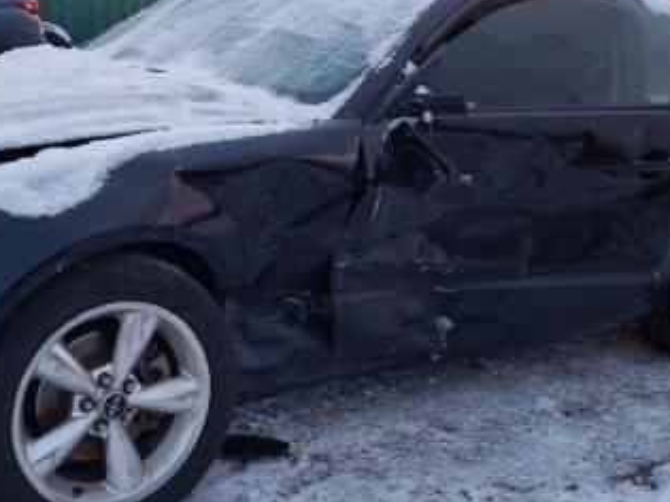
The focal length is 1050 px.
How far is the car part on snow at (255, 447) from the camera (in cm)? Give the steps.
Edge pixels: (221, 447), (291, 449)
Physical size ≈ 21.5 cm
Size in pixels = sqrt((291 - 221)^2 + (449 - 447)^2) = 70 px
Depth = focal length * physical size / size in pixels = 1050 * 21.5 / 70 = 322.5 cm
